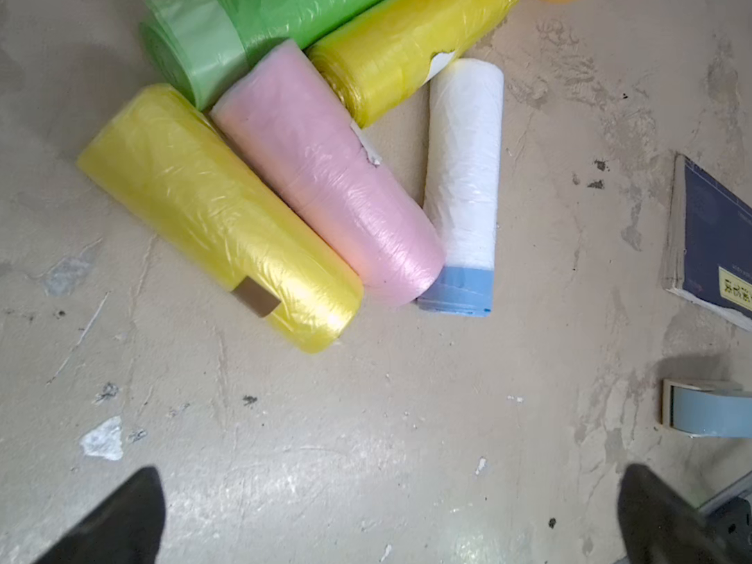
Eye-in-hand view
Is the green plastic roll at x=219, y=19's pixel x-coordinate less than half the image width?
Yes.

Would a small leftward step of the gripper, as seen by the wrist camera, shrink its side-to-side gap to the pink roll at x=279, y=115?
Yes.

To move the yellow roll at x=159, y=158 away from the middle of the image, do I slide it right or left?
Left.

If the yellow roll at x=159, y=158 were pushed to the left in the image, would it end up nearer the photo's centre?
No.

